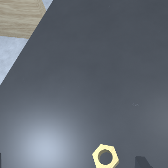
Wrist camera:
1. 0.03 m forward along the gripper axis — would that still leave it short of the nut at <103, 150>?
yes
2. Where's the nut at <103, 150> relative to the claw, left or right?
right
